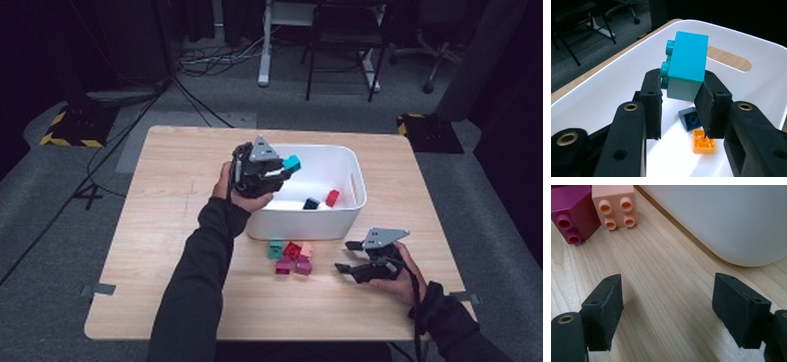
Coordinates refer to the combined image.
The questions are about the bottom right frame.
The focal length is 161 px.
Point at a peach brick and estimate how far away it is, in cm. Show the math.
Location: (614, 205)
Opposite edges: (595, 208), (635, 203)
Apparent size = √((635 - 595)² + (208 - 203)²) = 40 px
True size ≈ 3.1 cm
Distance from the camera = focal length × true size / apparent size = 161 × 3.1 / 40 = 12.5 cm
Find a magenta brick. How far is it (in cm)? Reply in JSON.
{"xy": [570, 216], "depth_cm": 11.4}
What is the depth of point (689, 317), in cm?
10.3
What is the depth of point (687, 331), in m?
0.099
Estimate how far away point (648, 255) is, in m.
0.129
